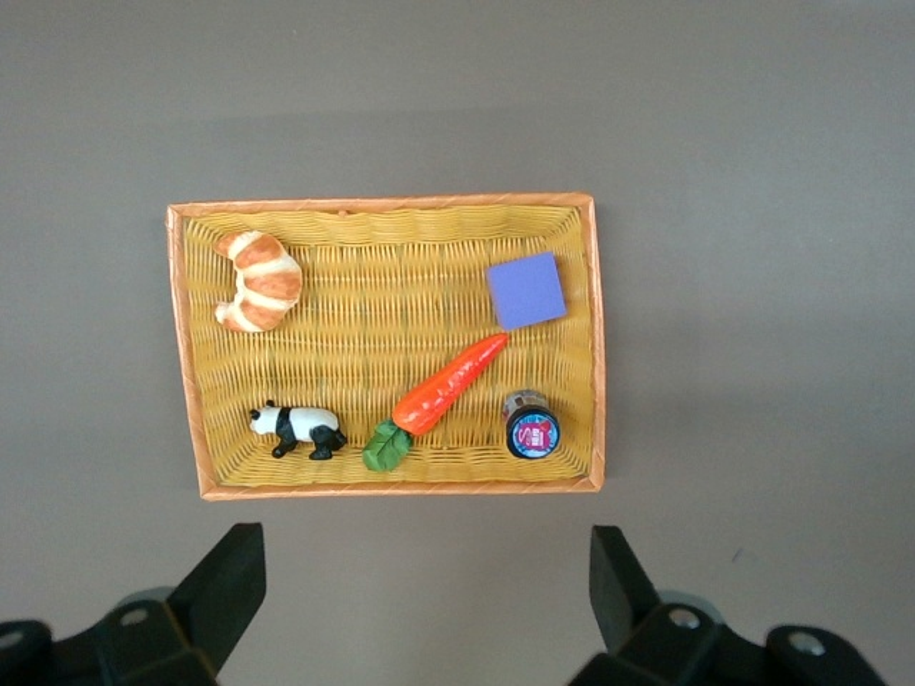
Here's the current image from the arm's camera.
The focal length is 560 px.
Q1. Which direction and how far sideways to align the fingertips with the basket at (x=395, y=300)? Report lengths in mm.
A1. left by 59

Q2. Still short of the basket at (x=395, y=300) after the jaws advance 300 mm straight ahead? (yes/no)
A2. Yes.

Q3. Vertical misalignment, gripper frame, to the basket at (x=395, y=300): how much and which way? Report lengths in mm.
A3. up by 76

